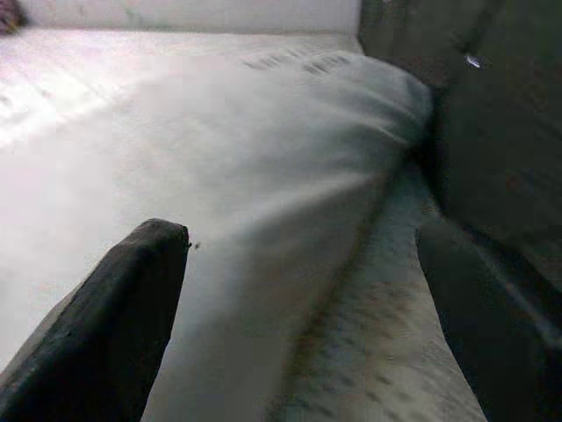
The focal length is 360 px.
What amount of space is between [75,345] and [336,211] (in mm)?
210

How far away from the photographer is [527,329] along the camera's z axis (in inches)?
2.38

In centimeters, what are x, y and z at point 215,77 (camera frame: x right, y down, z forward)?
(-5.9, -11.7, 32.5)

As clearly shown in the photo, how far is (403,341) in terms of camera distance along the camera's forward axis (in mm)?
281

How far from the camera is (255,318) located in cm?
17.6

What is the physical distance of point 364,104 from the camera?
35.2 centimetres

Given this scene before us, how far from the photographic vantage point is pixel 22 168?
0.23 m

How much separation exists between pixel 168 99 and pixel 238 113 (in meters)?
0.06

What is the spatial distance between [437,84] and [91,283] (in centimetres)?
48.5

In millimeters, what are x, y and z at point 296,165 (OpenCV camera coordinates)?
(11, -29, 251)

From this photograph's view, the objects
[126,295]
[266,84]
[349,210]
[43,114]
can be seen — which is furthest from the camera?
[43,114]

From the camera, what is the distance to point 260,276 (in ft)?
0.61

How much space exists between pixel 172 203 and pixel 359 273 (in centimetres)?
19.4

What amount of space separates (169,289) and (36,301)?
11.4 cm

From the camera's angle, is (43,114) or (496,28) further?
(43,114)

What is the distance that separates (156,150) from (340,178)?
131mm

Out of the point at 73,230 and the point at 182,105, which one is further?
the point at 182,105

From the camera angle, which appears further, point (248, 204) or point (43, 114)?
point (43, 114)

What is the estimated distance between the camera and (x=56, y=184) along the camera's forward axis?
0.698 ft

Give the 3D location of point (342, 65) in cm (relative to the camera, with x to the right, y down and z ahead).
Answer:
(6.8, -15.4, 39.0)

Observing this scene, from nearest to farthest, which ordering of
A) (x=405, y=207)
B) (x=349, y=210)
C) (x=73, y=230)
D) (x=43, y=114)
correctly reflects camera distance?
(x=73, y=230) < (x=349, y=210) < (x=405, y=207) < (x=43, y=114)

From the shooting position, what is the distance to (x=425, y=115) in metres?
0.44

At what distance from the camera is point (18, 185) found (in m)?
0.22
